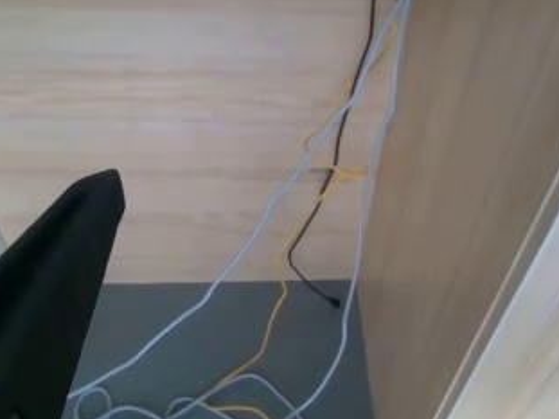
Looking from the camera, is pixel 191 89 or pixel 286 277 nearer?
pixel 191 89

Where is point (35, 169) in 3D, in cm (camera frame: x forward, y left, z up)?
(104.7, 41.0, 6.5)

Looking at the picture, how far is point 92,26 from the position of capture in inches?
33.91

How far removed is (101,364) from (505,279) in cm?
85.9

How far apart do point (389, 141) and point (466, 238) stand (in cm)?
36.6

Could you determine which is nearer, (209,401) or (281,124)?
(281,124)

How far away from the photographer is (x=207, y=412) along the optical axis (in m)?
1.094

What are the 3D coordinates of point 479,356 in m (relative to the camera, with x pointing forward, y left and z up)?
(0.574, -0.193, -0.143)

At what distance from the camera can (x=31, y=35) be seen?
2.857ft

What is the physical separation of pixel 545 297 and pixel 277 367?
71.8 cm

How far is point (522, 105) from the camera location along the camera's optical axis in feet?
1.580

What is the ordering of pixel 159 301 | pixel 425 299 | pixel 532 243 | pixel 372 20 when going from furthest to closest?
1. pixel 159 301
2. pixel 372 20
3. pixel 425 299
4. pixel 532 243

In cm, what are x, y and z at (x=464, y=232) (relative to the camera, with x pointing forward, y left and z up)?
(61.4, -19.1, -2.5)

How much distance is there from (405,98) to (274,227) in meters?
0.407

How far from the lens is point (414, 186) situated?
802 mm

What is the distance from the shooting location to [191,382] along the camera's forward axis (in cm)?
112.7

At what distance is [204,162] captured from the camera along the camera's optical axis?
1038mm

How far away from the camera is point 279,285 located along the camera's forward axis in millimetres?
1254

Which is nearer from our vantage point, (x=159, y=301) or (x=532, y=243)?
(x=532, y=243)

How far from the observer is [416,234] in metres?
0.793

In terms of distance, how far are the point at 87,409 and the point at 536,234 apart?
2.973 ft

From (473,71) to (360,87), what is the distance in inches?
13.32

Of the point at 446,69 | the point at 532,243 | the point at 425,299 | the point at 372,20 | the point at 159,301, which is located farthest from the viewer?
the point at 159,301
